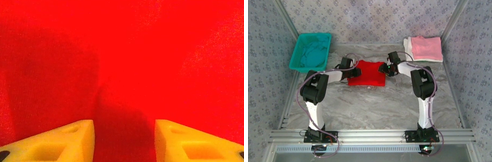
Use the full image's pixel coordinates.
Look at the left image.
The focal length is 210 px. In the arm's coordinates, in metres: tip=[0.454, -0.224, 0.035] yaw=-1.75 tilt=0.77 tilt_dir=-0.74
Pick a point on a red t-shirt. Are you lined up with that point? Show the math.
Red t-shirt: at (123, 4)
Where the gripper would land if lowered vertically: (116, 129)
Offset right in the image ≈ 0.004 m
Offset up in the image ≈ 0.063 m
Image right, in the arm's axes = (cos(yaw), sin(yaw)) = (cos(-1.75), sin(-1.75)) = (-0.178, -0.984)
Image up, in the arm's axes = (-sin(yaw), cos(yaw)) = (0.984, -0.178)
Move = offset right · image right + offset up · image up = 0.004 · (-0.178, -0.984) + 0.063 · (0.984, -0.178) = (0.061, -0.015) m
Goal = tip + move = (0.454, -0.224) + (0.061, -0.015) = (0.515, -0.239) m
Distance to move = √(0.061² + (-0.015)²) = 0.063 m
Lined up (within 0.02 m)? 0.063 ≥ 0.02, so no
